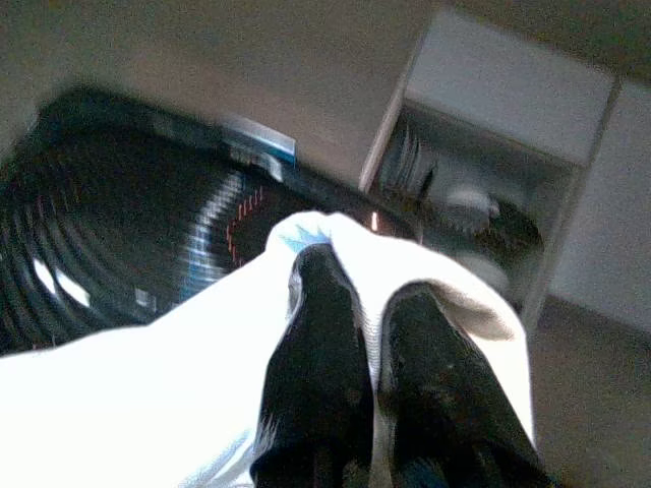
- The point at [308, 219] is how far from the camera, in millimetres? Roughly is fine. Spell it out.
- One hundred nine millimetres
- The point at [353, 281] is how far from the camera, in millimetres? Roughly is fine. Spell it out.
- Seventy-six millimetres
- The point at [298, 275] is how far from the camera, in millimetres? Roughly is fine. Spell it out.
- Seventy-eight millimetres
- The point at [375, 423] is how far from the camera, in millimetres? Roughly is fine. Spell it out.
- Sixty-nine millimetres
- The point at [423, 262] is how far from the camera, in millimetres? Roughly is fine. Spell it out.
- Seventy-eight millimetres
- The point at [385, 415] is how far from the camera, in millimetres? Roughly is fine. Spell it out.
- Sixty-eight millimetres
